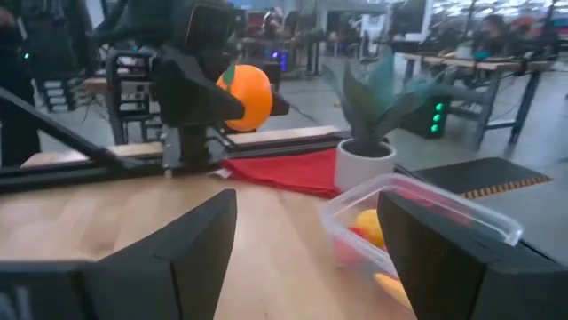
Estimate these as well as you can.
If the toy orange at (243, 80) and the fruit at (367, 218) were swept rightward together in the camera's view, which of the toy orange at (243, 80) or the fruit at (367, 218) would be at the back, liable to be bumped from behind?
The toy orange.
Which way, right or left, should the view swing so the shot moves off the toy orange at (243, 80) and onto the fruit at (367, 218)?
Right.
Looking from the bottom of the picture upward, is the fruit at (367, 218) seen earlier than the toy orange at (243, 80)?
Yes.
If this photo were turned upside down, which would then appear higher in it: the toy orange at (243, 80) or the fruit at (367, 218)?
The fruit.
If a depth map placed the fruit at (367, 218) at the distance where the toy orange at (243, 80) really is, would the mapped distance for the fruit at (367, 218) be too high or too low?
Too low.
